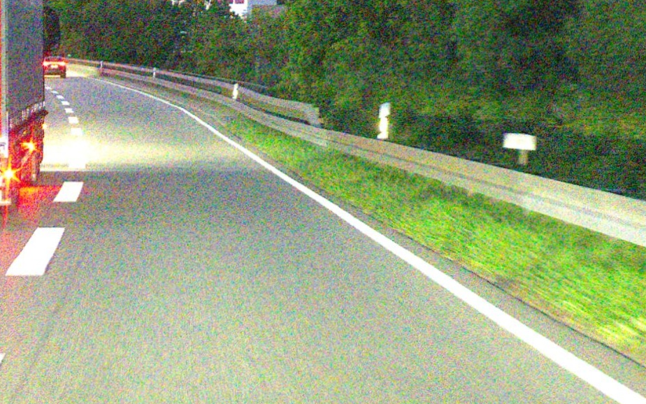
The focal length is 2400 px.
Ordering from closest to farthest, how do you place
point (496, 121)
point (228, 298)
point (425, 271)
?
1. point (228, 298)
2. point (425, 271)
3. point (496, 121)

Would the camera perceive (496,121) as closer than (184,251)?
No

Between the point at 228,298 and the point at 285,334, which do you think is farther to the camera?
the point at 228,298

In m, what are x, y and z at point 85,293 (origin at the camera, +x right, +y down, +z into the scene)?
(-1.74, 0.67, 17.53)

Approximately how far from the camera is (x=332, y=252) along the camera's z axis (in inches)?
859

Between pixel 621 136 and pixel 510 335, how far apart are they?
1946 cm

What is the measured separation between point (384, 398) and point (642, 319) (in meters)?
3.49

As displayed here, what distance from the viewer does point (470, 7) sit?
5470 centimetres

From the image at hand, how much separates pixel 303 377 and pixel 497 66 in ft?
115

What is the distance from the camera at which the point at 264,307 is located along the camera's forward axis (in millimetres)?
16437

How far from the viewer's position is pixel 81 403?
1147 cm

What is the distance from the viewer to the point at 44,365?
13034mm

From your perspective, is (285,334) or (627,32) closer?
(285,334)

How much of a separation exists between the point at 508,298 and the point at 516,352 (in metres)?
3.59

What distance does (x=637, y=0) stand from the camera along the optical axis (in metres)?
33.9

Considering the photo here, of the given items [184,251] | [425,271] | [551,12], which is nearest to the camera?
[425,271]

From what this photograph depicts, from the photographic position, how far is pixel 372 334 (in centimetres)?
1475

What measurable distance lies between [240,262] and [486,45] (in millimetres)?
29912

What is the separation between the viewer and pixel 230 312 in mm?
16162

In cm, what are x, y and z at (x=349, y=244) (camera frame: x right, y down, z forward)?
(26, 41, 2288)

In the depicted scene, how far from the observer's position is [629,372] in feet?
42.2

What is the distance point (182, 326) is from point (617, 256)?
4.16 meters

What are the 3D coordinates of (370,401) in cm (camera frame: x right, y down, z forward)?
(23, 96, 1167)
